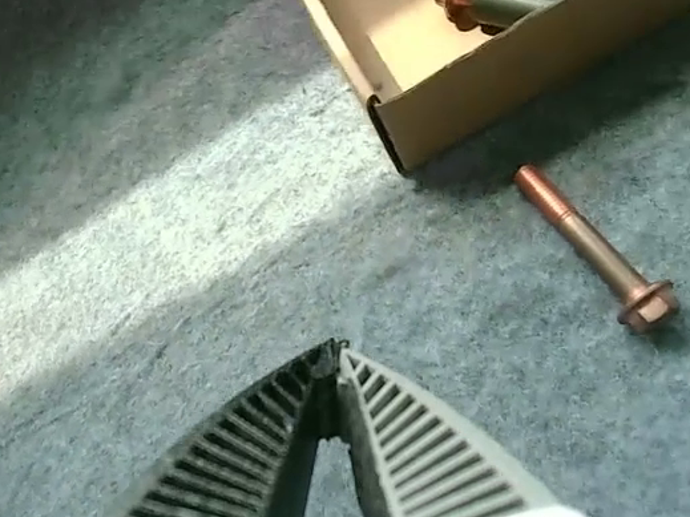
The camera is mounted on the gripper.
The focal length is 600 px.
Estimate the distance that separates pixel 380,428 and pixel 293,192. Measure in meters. 0.171
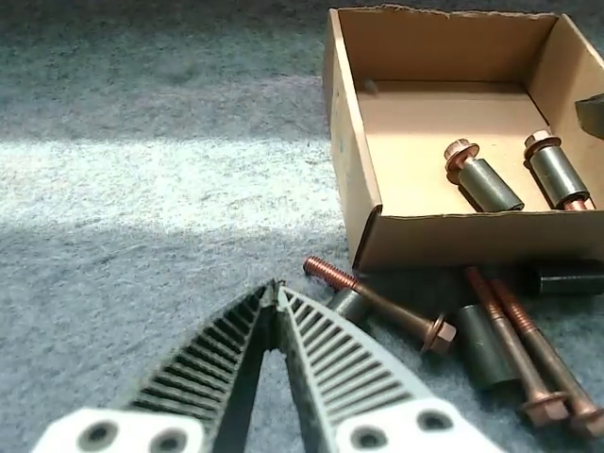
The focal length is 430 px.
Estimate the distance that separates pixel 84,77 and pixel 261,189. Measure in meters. 0.156
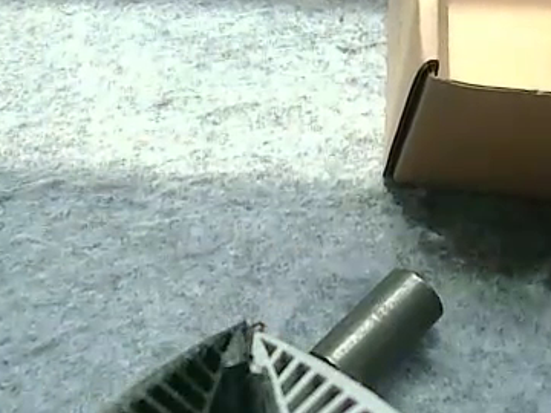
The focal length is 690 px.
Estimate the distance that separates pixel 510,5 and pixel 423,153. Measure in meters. 0.093
